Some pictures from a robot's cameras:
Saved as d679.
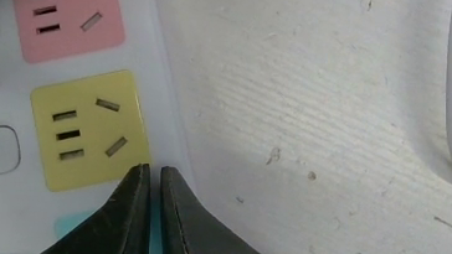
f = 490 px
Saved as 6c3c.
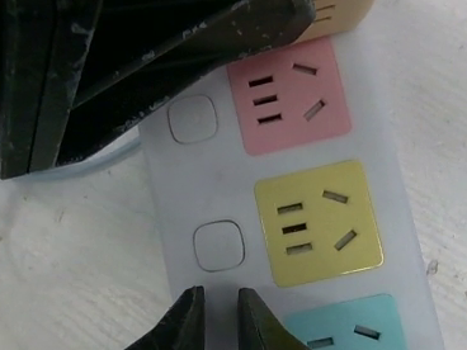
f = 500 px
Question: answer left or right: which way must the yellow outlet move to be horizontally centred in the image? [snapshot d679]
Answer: right

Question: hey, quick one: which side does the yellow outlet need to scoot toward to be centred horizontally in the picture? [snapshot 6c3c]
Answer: left

